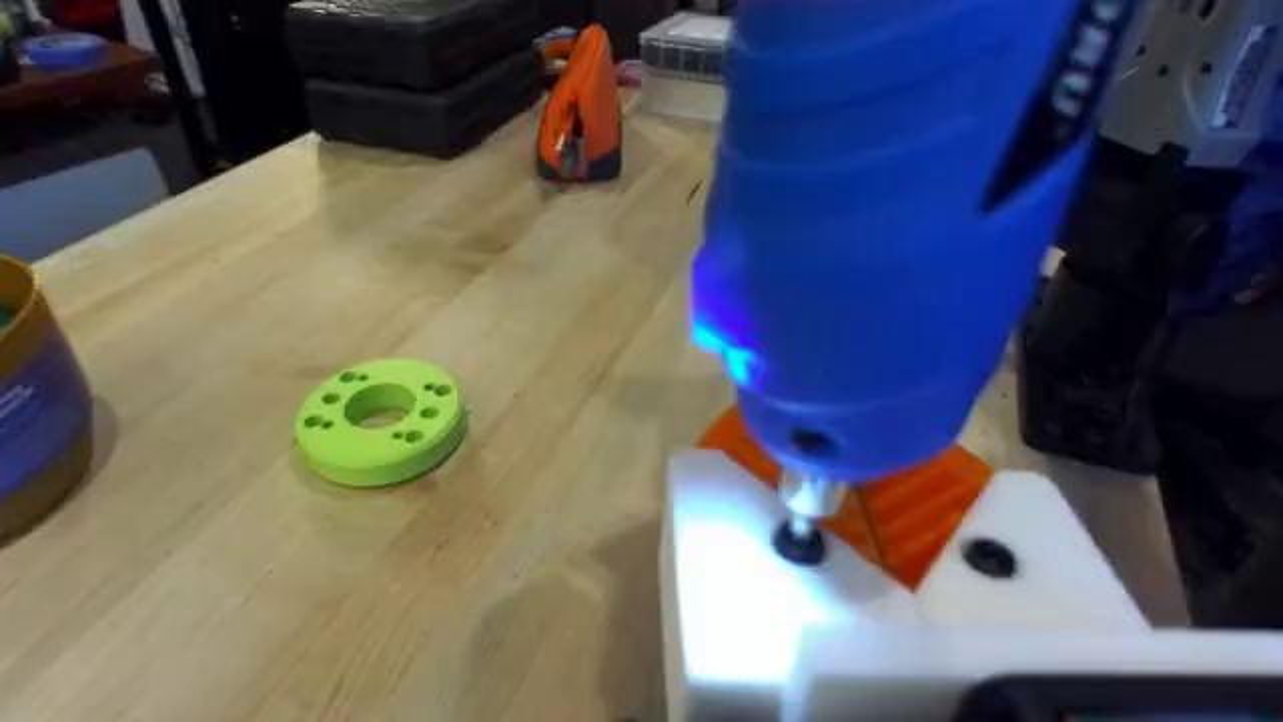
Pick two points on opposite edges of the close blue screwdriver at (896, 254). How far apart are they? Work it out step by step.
Actual size ≈ 4.0 cm
Opposite edges: (706, 225), (1033, 276)
Size in the image = sqrt((1033 - 706)^2 + (276 - 225)^2) = 331 px
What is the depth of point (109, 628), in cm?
31.3
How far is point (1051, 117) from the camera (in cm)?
7.5
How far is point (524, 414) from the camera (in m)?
0.43
